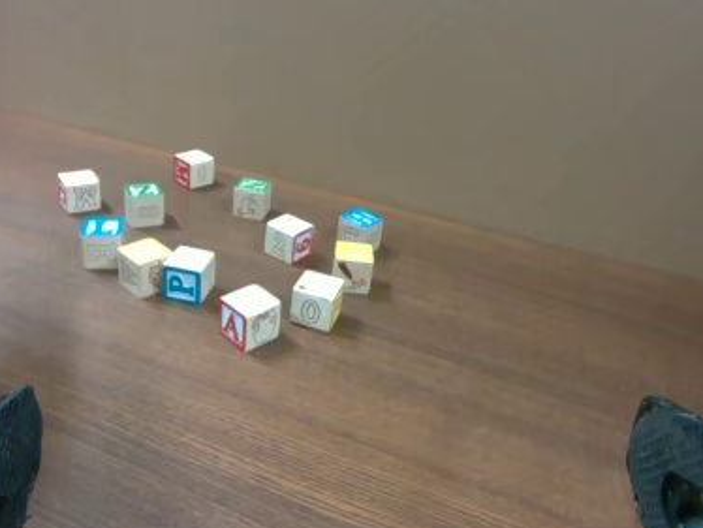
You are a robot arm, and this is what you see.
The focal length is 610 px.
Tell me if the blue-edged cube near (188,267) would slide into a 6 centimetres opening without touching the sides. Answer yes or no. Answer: yes
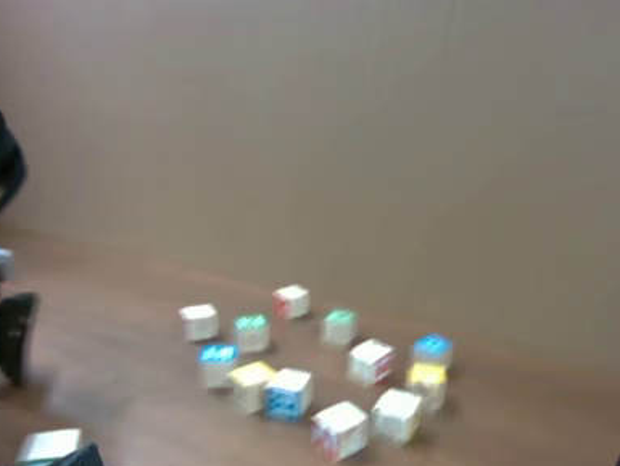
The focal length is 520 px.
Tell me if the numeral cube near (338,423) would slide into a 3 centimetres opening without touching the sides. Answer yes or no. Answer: no
